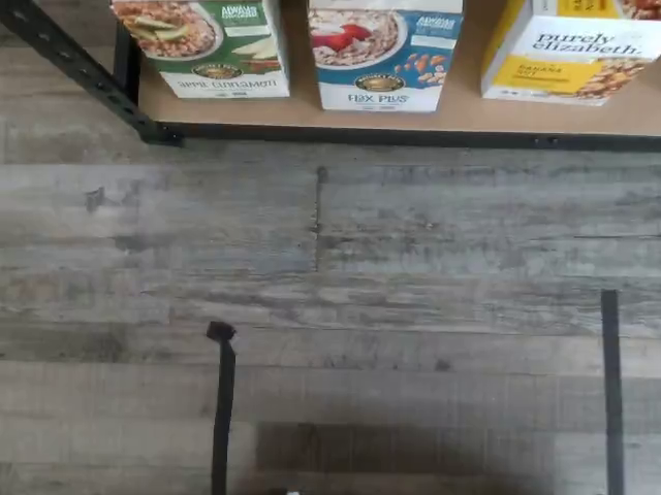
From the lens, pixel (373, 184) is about 76.6 cm away.
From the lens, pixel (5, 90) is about 79.9 cm away.
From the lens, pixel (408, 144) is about 76.5 cm away.
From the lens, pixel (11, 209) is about 78.6 cm away.
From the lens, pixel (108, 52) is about 79.0 cm away.
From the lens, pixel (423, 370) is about 74.6 cm away.
